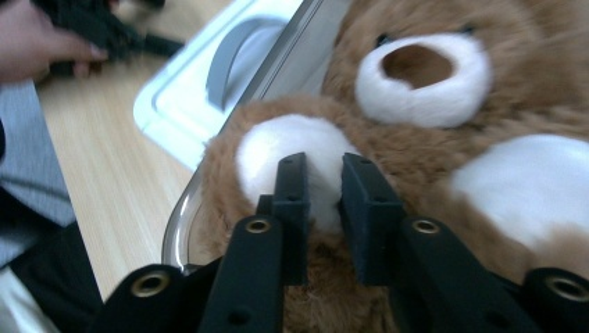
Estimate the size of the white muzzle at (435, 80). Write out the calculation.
Real size ~ 6.4 cm
Endpoints: (356, 80), (489, 80)
Size in pixels = 489 - 356 = 133 px
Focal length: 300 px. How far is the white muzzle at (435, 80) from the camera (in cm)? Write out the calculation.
Distance = focal length * real size / size in pixels = 300 * 6.4 / 133 = 14.4 cm
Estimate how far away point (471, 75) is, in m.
0.141
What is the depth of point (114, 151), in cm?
29.4
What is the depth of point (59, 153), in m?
0.303
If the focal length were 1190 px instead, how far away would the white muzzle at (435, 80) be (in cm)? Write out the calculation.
Distance = focal length * real size / size in pixels = 1190 * 6.4 / 133 = 57.3 cm
